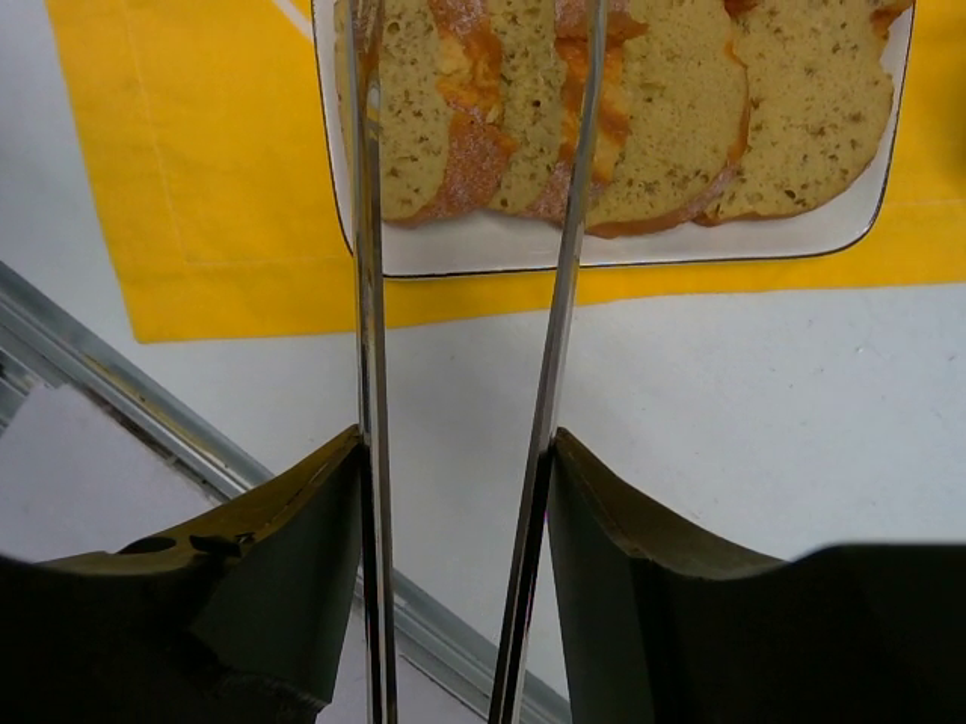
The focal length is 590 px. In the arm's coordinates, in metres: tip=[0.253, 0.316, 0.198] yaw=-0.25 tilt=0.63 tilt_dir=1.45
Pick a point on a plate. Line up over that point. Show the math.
Plate: pixel (480, 242)
Going straight down, the gripper lands at: (505, 316)
Gap right in the image: about -0.012 m
Gap up in the image: about 0.041 m
Image right, in the arm's axes = (cos(yaw), sin(yaw)) = (cos(-0.25), sin(-0.25)) = (0.969, -0.247)
Image up, in the arm's axes = (-sin(yaw), cos(yaw)) = (0.247, 0.969)
Move = gap right * image right + gap up * image up = -0.012 * (0.969, -0.247) + 0.041 * (0.247, 0.969) = (-0.002, 0.043) m
New position = tip + move = (0.253, 0.316) + (-0.002, 0.043) = (0.251, 0.359) m
Distance to move = sqrt((-0.002)^2 + 0.043^2) = 0.043 m
Lined up before moving (within 0.02 m)? 0.043 >= 0.02, so no
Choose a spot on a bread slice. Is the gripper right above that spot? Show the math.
Bread slice: pixel (686, 82)
Going straight down, the gripper lands at: (505, 316)
Gap right in the image: about 0.073 m
Gap up in the image: about 0.105 m
Image right, in the arm's axes = (cos(yaw), sin(yaw)) = (cos(-0.25), sin(-0.25)) = (0.969, -0.247)
Image up, in the arm's axes = (-sin(yaw), cos(yaw)) = (0.247, 0.969)
Move = gap right * image right + gap up * image up = 0.073 * (0.969, -0.247) + 0.105 * (0.247, 0.969) = (0.097, 0.084) m
New position = tip + move = (0.253, 0.316) + (0.097, 0.084) = (0.350, 0.400) m
Distance to move = sqrt(0.097^2 + 0.084^2) = 0.128 m
Lined up (within 0.02 m)? 0.128 >= 0.02, so no
